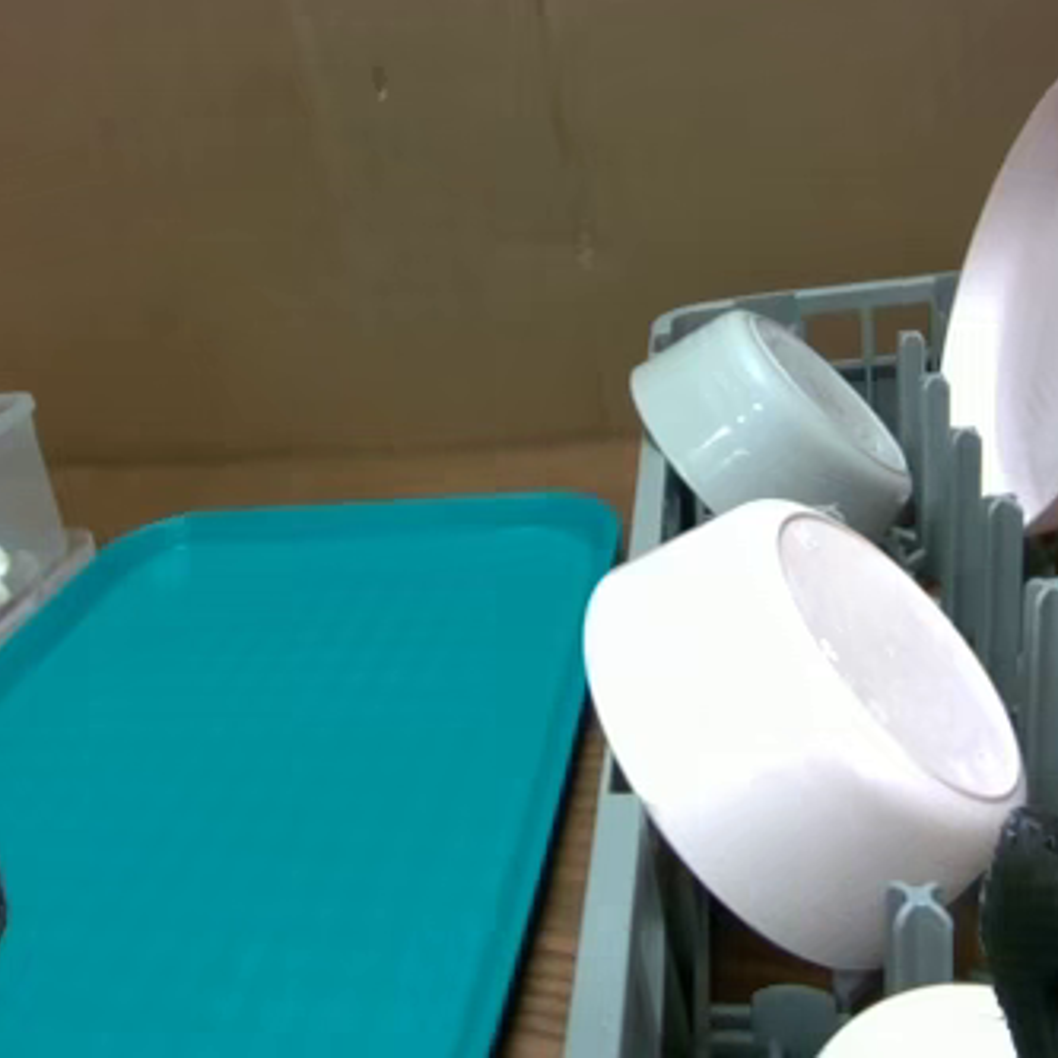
<question>Can you tell me if the white bowl @ <795, 697> is too wide for a gripper that opens to 7.5 inches? Write 1 for yes and 0 for no.</question>
<answer>0</answer>
<question>Right or left: which way would the white bowl @ <795, 697> need to move to be horizontally centred in the frame?</question>
<answer>left</answer>
